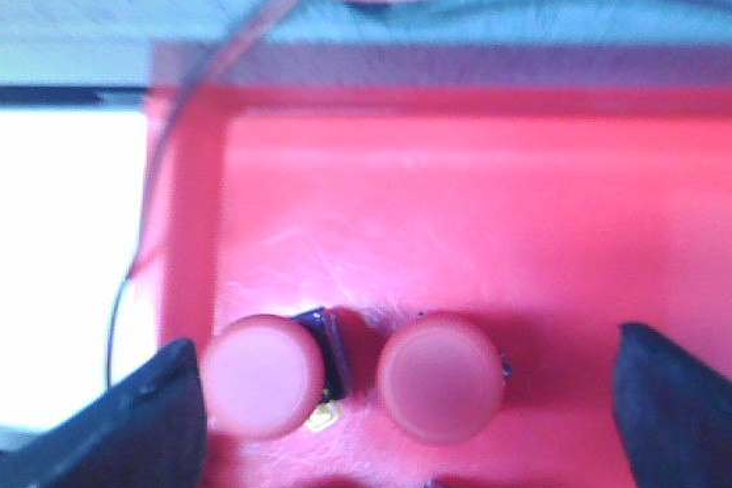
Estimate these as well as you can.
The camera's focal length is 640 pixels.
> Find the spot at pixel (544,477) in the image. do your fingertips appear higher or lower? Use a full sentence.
In the image, the fingertips appear higher than the spot at pixel (544,477).
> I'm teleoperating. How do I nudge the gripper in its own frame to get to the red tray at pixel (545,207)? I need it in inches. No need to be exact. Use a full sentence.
The hand-frame displacement from the fingertips to the red tray at pixel (545,207) is 2 in to the right, 1 in down and 6 in forward.
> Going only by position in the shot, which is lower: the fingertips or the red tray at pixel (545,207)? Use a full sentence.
In the shot, the fingertips appear lower than the red tray at pixel (545,207).
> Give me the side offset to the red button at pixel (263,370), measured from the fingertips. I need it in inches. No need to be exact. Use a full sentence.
Relative to the jaws, the side-to-side position of the red button at pixel (263,370) is 2 in to the left.
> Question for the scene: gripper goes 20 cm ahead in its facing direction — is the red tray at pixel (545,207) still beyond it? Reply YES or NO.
NO.
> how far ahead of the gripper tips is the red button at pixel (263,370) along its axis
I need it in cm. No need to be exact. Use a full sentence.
In the gripper's forward direction, the gap from the tips to the red button at pixel (263,370) measures 7 cm.
